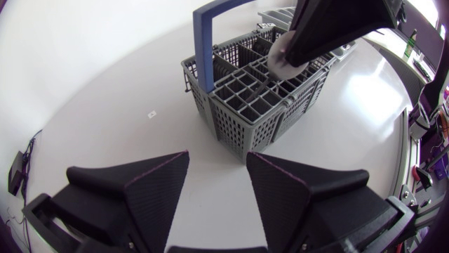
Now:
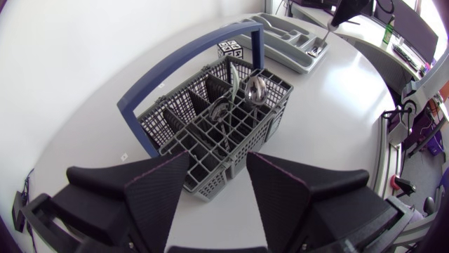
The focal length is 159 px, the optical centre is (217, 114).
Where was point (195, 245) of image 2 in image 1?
[224, 216]
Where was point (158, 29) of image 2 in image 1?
[195, 7]
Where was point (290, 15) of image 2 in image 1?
hidden
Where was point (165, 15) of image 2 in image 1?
out of view
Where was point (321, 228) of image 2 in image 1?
on the gripper
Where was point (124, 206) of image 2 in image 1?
on the gripper
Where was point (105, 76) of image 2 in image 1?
[136, 43]
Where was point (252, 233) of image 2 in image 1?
hidden
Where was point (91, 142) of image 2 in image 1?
[114, 100]
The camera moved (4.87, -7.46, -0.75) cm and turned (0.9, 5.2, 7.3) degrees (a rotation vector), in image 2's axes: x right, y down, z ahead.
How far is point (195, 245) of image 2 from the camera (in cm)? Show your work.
Same point in image 1: (224, 216)
Lens distortion: too large to triangulate
Depth by eye ≈ 20.2 cm
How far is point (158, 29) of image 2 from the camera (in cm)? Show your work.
Same point in image 1: (195, 7)
Lens distortion: too large to triangulate
Depth by eye ≈ 60.6 cm
